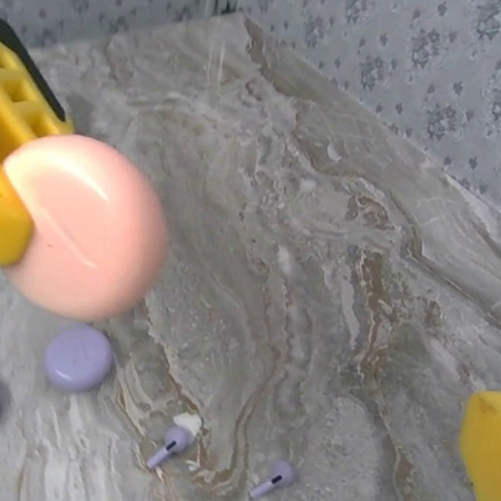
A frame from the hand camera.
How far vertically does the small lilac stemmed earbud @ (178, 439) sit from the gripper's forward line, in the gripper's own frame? Down 21.2cm.
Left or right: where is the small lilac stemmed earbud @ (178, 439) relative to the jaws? Left.
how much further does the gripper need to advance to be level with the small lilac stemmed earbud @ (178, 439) 19.0cm.
